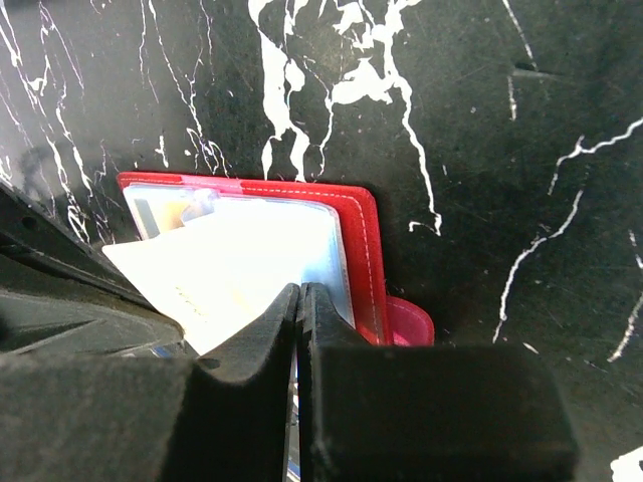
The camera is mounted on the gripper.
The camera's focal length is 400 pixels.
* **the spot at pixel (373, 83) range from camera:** 0.106 m
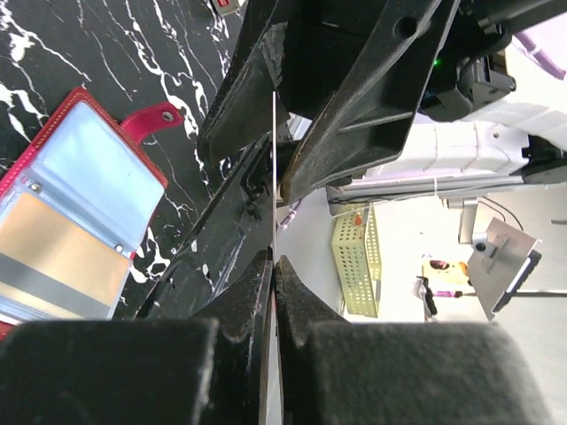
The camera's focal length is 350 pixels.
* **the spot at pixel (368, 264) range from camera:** 0.825 m
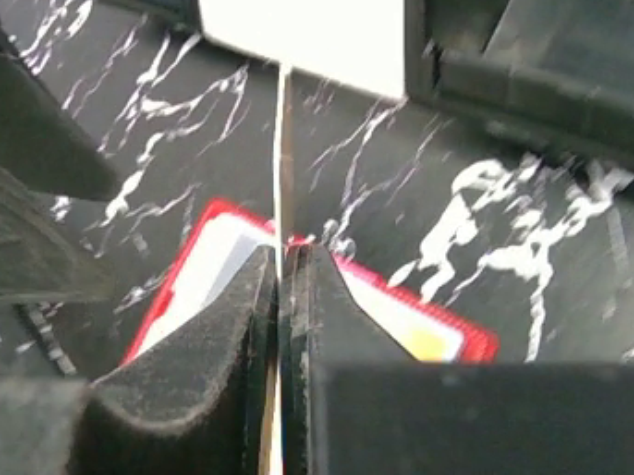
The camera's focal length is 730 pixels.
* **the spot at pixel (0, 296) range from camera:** 0.235 m
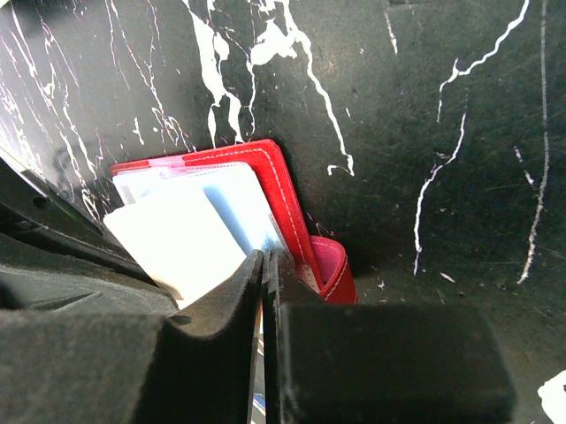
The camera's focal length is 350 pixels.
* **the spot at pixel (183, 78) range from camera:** 0.143 m
